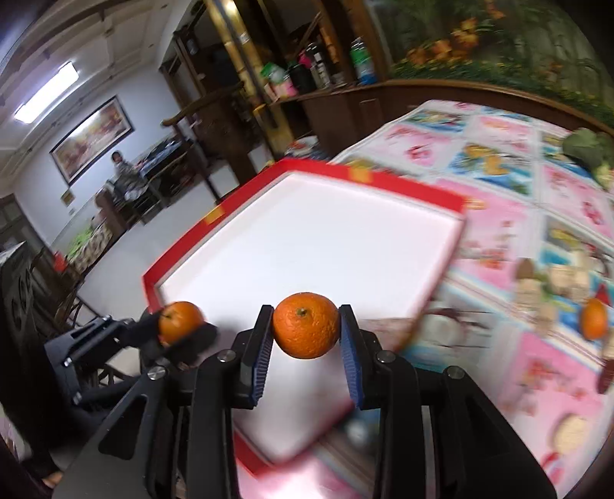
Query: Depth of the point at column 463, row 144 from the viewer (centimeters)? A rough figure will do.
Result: About 29 centimeters from the camera.
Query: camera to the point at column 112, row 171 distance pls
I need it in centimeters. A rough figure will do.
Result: Roughly 318 centimeters from the viewpoint.
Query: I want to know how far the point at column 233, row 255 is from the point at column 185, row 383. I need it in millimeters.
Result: The distance is about 191 millimeters.
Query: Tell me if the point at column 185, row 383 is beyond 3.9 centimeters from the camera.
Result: Yes
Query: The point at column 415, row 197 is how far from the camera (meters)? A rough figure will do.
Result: About 0.21 meters from the camera.
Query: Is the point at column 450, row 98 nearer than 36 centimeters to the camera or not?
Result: No
